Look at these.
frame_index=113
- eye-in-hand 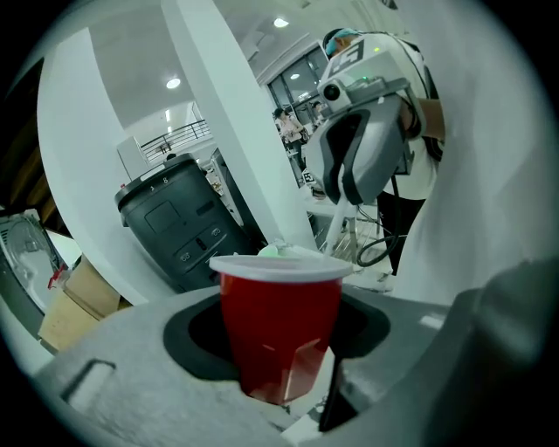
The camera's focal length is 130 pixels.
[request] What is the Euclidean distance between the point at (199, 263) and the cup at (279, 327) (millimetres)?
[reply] 834 mm
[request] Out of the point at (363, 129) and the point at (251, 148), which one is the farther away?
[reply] the point at (251, 148)
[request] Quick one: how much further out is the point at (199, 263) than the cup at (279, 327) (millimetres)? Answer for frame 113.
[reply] 651 mm
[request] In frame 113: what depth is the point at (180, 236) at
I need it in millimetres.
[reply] 622 mm
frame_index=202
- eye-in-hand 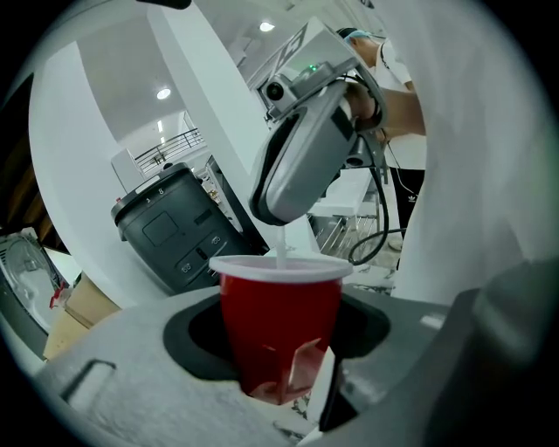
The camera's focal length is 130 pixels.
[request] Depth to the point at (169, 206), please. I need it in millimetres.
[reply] 565 mm
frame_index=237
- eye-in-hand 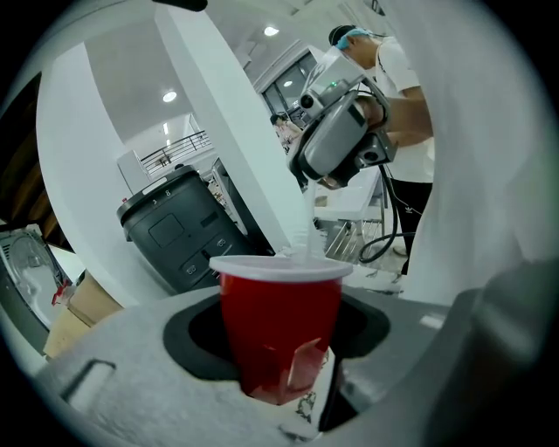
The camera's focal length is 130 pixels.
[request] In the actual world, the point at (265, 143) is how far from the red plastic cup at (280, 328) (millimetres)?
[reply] 594 mm
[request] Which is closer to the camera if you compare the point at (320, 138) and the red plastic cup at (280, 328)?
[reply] the red plastic cup at (280, 328)
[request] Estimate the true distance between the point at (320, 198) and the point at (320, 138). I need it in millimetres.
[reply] 707 mm
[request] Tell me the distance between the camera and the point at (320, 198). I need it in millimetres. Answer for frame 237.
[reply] 751 mm
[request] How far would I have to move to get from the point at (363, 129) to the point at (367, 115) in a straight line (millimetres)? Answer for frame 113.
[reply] 21 mm
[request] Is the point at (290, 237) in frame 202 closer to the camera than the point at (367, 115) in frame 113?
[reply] no
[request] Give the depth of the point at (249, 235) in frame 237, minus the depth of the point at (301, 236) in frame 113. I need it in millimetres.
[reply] 566 mm
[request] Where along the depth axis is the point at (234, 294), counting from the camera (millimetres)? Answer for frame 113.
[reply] 54 mm
